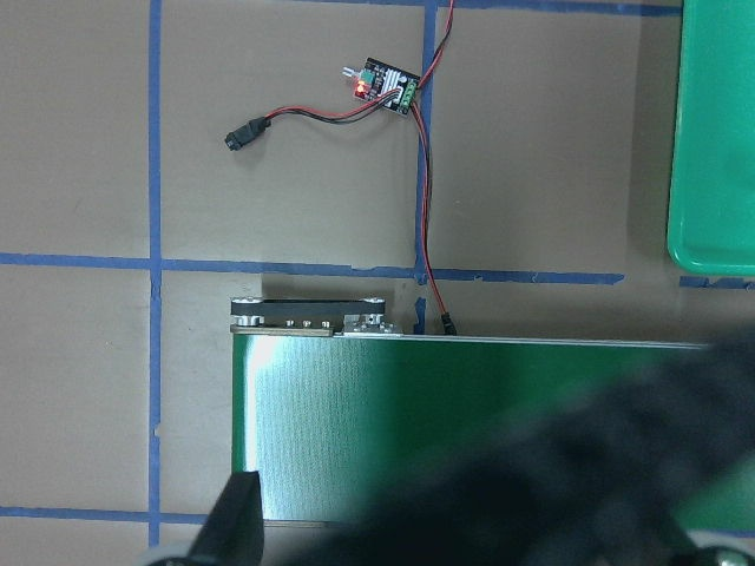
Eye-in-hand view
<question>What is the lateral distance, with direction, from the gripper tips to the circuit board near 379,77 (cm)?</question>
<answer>1.6 centimetres to the left</answer>
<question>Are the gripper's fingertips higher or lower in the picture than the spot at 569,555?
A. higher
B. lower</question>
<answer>A</answer>
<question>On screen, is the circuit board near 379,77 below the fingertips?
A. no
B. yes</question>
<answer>A</answer>
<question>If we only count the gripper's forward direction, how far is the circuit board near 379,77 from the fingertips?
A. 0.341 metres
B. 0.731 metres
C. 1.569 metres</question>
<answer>A</answer>
